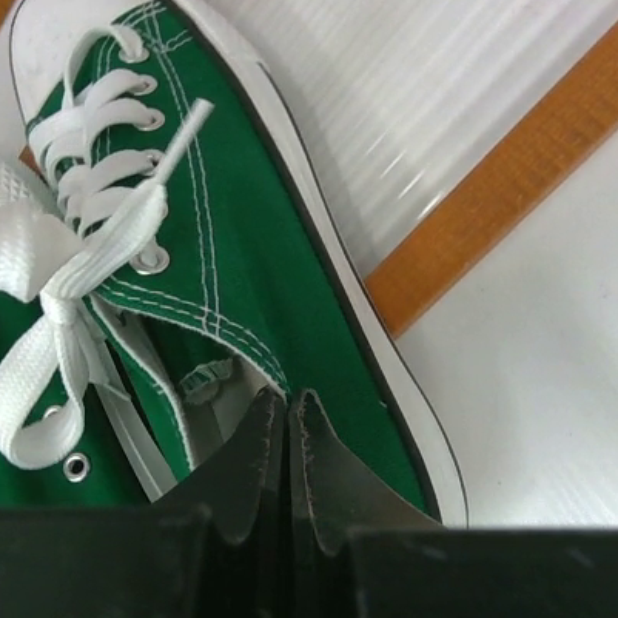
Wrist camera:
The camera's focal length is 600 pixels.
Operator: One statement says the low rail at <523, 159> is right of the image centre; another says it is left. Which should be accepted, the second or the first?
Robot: the first
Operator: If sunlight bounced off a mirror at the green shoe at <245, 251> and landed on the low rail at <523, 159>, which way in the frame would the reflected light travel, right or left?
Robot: right
